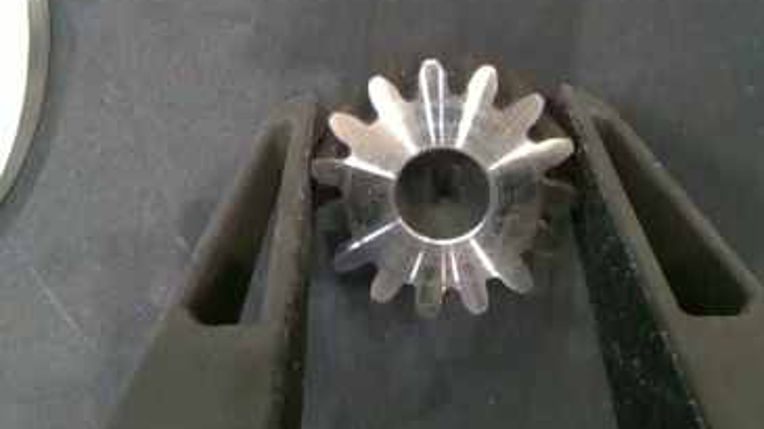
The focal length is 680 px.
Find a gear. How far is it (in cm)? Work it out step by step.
Position in the image: (440, 183)
Edges: (345, 157), (541, 217)
Apparent span = sqrt((541 - 345)^2 + (217 - 157)^2) = 205 px
Actual span ≈ 3.3 cm
Depth = focal length * actual span / apparent span = 680 * 3.3 / 205 = 10.9 cm
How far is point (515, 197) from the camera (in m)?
0.107
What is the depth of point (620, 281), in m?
0.087
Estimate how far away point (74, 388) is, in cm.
14.7
